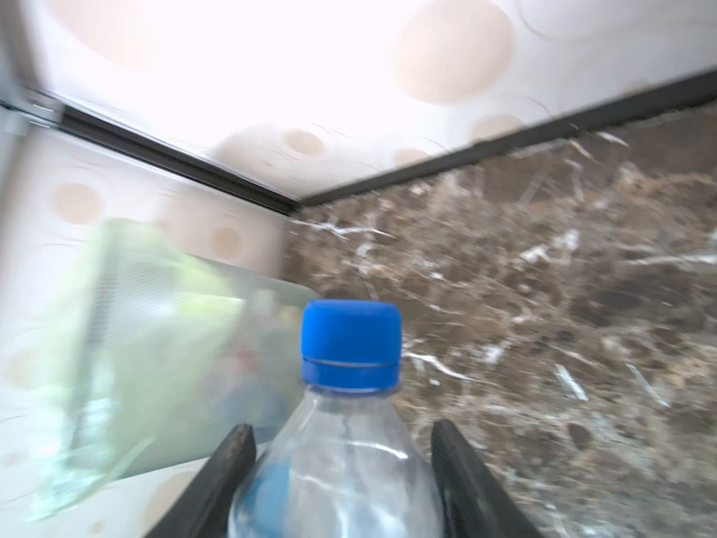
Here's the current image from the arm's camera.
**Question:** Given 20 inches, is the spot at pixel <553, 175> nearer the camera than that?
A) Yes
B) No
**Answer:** A) Yes

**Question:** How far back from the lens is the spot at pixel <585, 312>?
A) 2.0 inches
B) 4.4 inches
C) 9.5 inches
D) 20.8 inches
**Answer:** C) 9.5 inches

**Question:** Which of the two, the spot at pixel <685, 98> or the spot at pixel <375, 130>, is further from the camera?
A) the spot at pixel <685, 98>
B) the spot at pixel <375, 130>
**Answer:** B) the spot at pixel <375, 130>

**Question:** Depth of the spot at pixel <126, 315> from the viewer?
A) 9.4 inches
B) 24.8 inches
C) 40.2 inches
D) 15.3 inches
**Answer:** A) 9.4 inches

